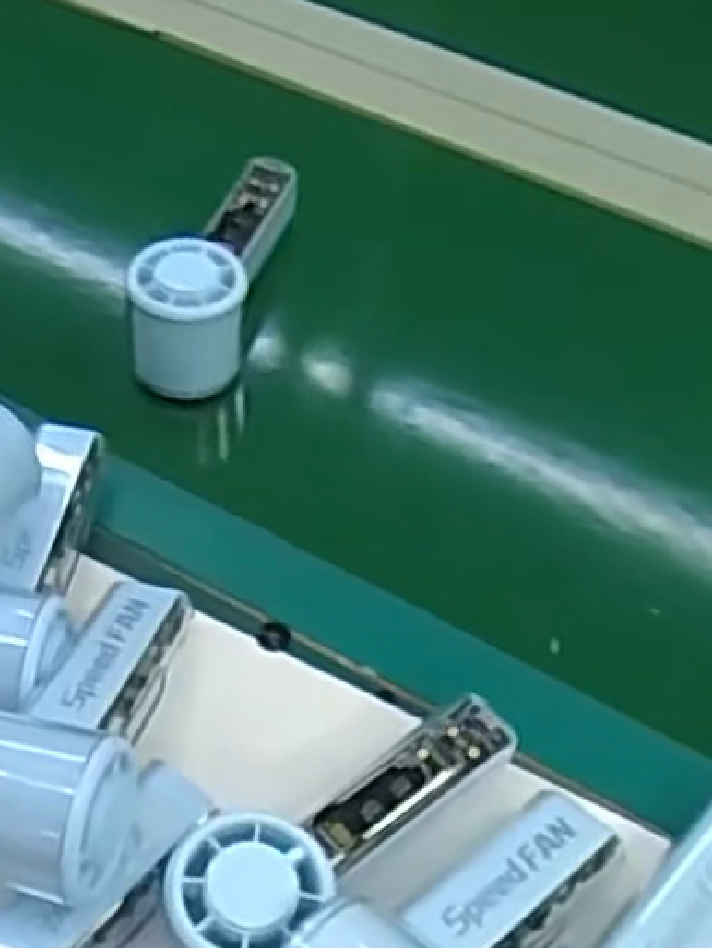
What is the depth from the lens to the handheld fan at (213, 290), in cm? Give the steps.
Edges: (254, 157), (170, 400)
Real size across the view: about 13.3 cm
Size in the image = sqrt((254 - 170)^2 + (400 - 157)^2) = 257 px
Focal length: about 1250 px
Distance from the camera = focal length * real size / size in the image = 1250 * 13.3 / 257 = 64.7 cm
